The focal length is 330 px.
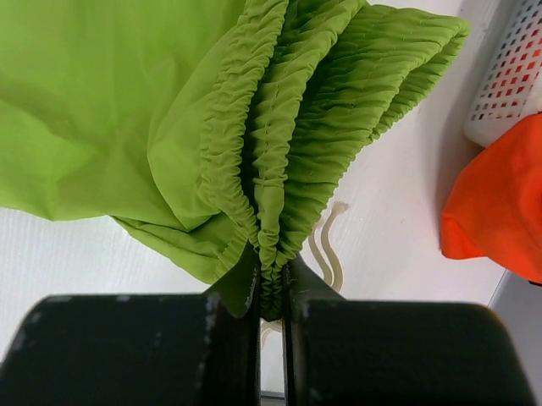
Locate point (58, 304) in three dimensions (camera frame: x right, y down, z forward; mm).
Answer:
(-26, 12, 41)

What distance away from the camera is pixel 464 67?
0.354 metres

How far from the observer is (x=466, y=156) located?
0.397m

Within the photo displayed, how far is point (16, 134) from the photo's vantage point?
26.8 centimetres

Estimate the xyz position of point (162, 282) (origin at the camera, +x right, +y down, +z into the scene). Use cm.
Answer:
(-11.6, 8.2, 35.5)

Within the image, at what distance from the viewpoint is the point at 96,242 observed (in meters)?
0.329

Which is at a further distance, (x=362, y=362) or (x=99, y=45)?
(x=99, y=45)

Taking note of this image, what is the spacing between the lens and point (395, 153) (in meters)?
0.377

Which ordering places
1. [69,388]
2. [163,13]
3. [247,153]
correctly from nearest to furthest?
[69,388]
[247,153]
[163,13]

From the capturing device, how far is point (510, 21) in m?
0.330

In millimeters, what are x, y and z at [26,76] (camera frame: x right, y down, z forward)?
(-202, -107, 275)

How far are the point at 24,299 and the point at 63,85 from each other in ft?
0.691

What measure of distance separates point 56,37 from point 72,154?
0.095 metres

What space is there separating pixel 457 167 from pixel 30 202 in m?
0.453

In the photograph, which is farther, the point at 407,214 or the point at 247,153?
the point at 407,214

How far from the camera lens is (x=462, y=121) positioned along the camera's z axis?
381mm

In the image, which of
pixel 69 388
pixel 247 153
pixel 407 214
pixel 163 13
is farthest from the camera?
pixel 407 214

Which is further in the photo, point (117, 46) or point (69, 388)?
point (117, 46)

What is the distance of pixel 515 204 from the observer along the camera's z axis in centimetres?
26.2

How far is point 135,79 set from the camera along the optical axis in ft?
0.966

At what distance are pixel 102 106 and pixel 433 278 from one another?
0.432 metres

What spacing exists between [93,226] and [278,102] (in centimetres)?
26.6

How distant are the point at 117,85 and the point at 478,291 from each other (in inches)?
20.16
